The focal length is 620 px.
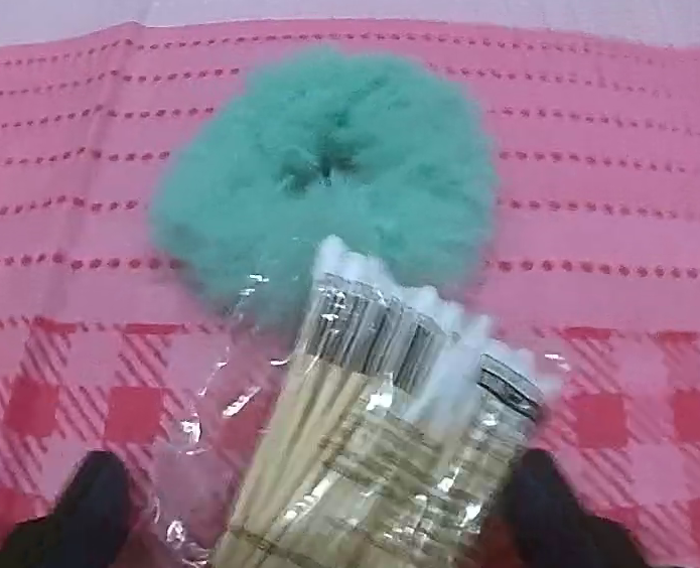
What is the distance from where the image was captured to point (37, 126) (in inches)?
7.31

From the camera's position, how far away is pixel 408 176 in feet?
0.464

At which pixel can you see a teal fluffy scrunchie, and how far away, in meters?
[319, 177], 0.144 meters

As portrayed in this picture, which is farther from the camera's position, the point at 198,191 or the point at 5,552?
the point at 198,191

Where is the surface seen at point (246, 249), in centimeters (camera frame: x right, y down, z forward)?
(-2.2, -0.7, 13.1)

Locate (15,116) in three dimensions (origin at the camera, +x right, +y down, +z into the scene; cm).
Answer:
(-11.6, -5.9, 18.9)

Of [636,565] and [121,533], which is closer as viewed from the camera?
[636,565]

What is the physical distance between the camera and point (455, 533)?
0.098 metres

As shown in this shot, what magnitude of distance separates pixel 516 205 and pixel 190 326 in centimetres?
9.3

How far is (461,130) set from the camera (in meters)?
0.151

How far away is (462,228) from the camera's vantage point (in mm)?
139

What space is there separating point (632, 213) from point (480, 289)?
56 mm

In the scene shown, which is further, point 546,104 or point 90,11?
point 90,11

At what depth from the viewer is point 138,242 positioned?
15.7 centimetres

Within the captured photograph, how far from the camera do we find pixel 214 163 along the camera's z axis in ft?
0.475

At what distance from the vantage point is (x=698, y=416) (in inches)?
5.13

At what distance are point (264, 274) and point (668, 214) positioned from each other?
12.0cm

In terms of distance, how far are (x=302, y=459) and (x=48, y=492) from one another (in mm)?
62
